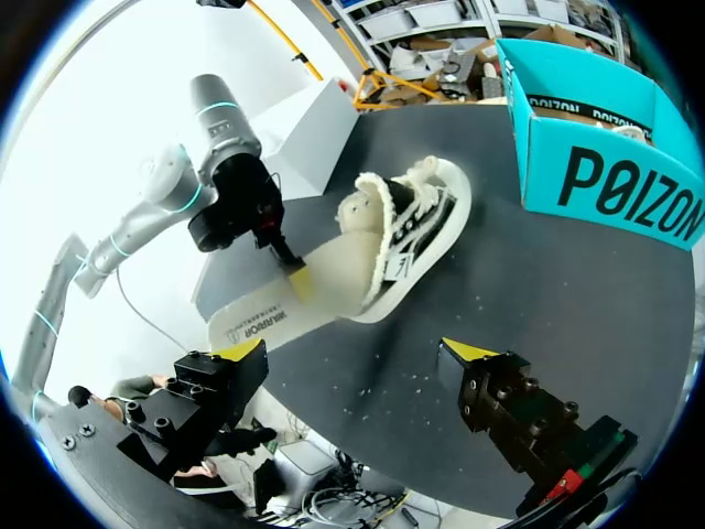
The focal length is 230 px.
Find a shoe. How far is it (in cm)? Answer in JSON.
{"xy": [416, 209], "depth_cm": 24.8}
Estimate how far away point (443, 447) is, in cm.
19.4
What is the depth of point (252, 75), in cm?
126.5
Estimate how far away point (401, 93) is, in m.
1.689
